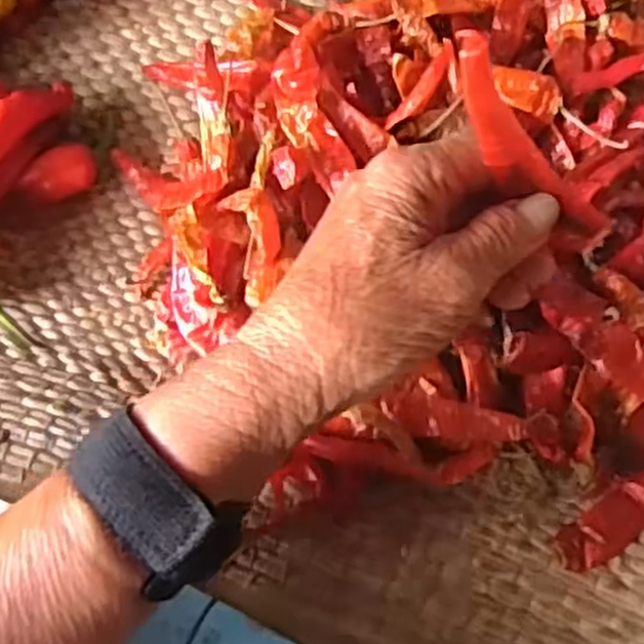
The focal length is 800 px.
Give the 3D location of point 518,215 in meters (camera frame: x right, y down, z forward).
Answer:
(0.068, -0.037, 0.271)

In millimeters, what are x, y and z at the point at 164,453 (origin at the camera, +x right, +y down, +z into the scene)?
(-43, 36, 233)

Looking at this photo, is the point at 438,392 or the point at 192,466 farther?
the point at 438,392

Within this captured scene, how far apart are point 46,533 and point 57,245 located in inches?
8.11

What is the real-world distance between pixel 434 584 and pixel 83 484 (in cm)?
17.6

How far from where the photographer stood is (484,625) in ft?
1.13

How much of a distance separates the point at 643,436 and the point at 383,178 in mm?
196

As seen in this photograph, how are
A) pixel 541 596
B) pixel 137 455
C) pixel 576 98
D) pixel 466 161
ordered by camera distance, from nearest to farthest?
pixel 137 455 → pixel 466 161 → pixel 541 596 → pixel 576 98

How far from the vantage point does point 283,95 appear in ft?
1.21

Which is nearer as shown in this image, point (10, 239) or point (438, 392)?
point (438, 392)

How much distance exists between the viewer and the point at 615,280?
362mm

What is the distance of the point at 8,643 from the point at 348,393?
0.11 m

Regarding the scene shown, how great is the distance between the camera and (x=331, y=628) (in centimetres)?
33.8

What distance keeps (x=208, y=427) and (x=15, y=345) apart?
0.19 meters

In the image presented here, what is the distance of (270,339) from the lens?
0.24 metres

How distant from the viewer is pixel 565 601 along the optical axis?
1.144 ft

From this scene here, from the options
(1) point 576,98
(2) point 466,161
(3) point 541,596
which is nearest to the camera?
(2) point 466,161

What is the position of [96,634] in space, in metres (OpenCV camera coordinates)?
(-0.062, 0.086, 0.242)

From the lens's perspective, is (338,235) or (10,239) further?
(10,239)

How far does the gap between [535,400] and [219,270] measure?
0.16m

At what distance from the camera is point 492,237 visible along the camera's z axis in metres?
0.26

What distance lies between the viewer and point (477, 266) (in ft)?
0.83

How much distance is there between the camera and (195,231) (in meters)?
0.36
